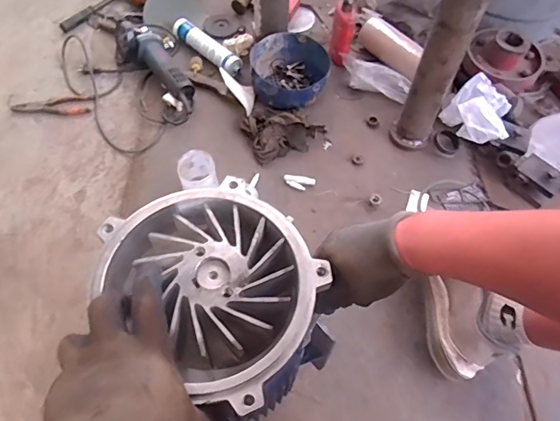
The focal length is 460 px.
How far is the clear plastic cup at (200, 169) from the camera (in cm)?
94.6
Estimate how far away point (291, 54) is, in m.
1.08
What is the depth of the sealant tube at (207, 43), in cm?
118.8
